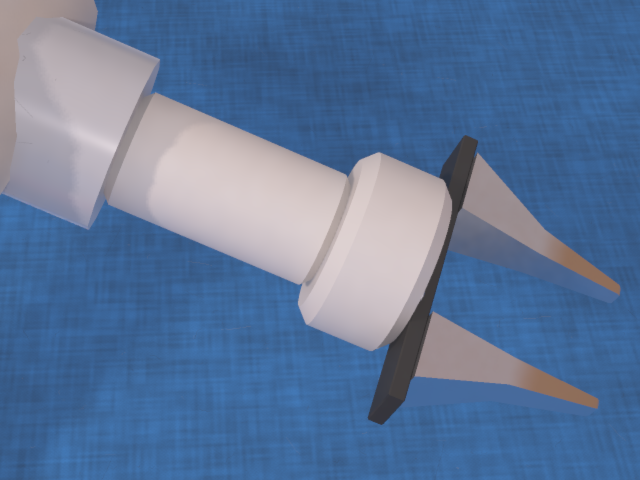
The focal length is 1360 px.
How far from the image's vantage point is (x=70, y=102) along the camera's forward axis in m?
0.441

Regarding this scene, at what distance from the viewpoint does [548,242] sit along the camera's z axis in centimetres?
49.9

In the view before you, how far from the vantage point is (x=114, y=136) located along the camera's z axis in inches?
17.41

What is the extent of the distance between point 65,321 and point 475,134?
1.169 ft

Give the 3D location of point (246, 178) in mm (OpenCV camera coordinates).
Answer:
(-25, -21, 458)

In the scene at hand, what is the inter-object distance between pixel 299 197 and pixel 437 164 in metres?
0.579

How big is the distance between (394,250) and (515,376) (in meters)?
0.063

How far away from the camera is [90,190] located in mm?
448

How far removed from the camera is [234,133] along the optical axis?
0.467 meters

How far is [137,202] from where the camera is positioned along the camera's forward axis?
462 millimetres

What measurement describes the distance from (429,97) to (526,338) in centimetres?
26.2

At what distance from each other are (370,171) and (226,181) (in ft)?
0.162

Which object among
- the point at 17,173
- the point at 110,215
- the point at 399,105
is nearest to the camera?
the point at 17,173

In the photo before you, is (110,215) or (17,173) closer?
(17,173)

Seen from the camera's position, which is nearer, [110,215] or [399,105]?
[110,215]

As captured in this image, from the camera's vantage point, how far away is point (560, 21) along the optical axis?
1.171 meters

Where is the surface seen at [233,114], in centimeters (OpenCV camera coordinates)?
(-6.8, -9.9, 106.5)

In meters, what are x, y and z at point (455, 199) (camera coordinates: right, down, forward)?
(0.049, -0.015, 0.491)

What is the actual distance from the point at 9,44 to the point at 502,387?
0.201 meters

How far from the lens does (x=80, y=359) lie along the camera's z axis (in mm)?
879

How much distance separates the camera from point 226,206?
458 millimetres

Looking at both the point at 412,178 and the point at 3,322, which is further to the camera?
the point at 3,322

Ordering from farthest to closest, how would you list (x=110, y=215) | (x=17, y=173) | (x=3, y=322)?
(x=110, y=215) > (x=3, y=322) > (x=17, y=173)
